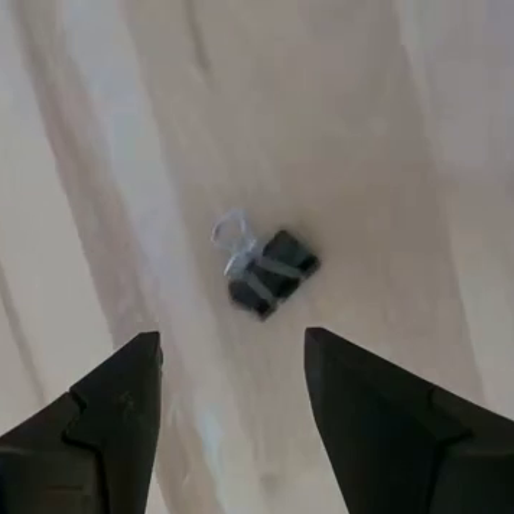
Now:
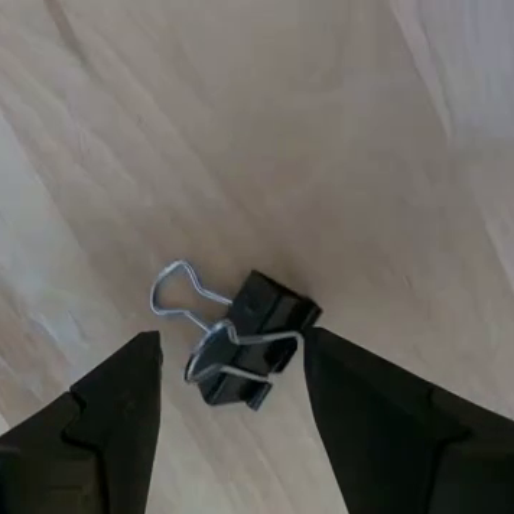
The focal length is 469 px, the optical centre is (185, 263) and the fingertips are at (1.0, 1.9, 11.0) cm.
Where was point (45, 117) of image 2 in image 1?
[174, 106]
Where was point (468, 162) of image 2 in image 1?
[443, 188]
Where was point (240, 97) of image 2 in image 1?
[297, 115]
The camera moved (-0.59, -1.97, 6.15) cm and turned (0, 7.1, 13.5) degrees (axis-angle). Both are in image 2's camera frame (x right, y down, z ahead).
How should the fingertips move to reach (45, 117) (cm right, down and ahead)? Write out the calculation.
In image 1: (174, 106)
Lens distortion: small
Without the rotation = (174, 106) rotated by (0, -7.1, -13.5) degrees = (79, 117)
Shift in x = 79 - 45 = 34 px
Pixels from centre = 79 - 185 = -106 px
Depth = (focal length · move right - pixels from centre · move ahead) / shift = (469 · (-0.59) - (-106) · 6.15) / 34 = (-276.71 - (-651.9)) / 34 = 375.19 / 34 = 11.0 cm
Right of the camera = (x - centre x) · depth / focal length = (45 - 185) · 11.0 / 469 = -3.3 cm
Down from the camera = (y - centre y) · depth / focal length = (117 - 263) · 11.0 / 469 = -3.4 cm
Offset = (right, down, depth) - fingertips = (-3.3, -3.4, 11.0) - (1.0, 1.9, 11.0) = (-4.3, -5.3, 0.0) cm
Between the fingers? no
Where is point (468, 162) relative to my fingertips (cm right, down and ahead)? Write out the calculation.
In image 1: (443, 188)
Lens distortion: small
Without the rotation = (443, 188) rotated by (0, -7.1, -13.5) degrees = (350, 144)
Shift in x = 350 - 468 = -118 px
Pixels from centre = 350 - 185 = 165 px
Depth = (focal length · move right - pixels from centre · move ahead) / shift = (469 · (-0.59) - 165 · 6.15) / (-118) = (-276.71 - 1014.75) / (-118) = -1291.46 / (-118) = 10.9 cm
Right of the camera = (x - centre x) · depth / focal length = (468 - 185) · 10.9 / 469 = 6.6 cm
Down from the camera = (y - centre y) · depth / focal length = (162 - 263) · 10.9 / 469 = -2.3 cm
Offset = (right, down, depth) - fingertips = (6.6, -2.3, 10.9) - (1.0, 1.9, 11.0) = (5.6, -4.2, -0.1) cm
Between the fingers? no
